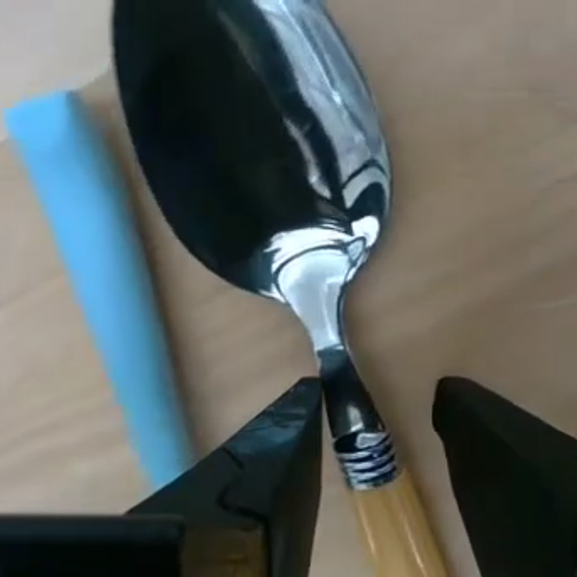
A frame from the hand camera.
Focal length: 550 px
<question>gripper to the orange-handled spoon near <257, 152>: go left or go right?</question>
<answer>Left.</answer>
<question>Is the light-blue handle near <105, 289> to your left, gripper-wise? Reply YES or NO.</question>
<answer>YES</answer>
